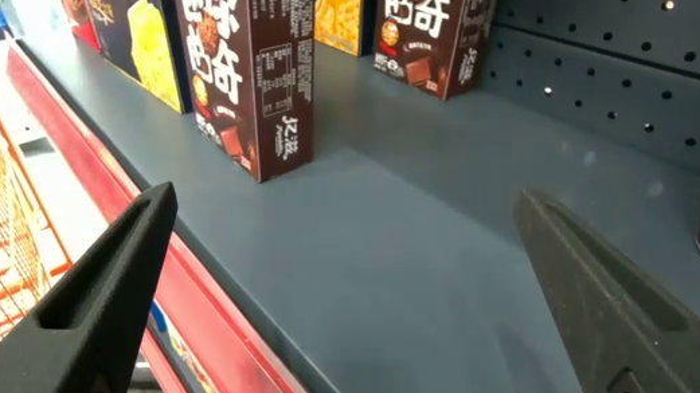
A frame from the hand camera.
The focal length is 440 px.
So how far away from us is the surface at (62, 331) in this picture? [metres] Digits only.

0.070

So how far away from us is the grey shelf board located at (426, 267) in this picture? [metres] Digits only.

0.253

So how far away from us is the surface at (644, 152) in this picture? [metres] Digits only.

0.352

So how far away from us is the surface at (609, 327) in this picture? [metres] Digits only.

0.087

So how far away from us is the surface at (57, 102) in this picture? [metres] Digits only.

0.365

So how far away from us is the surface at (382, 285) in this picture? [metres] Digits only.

0.241

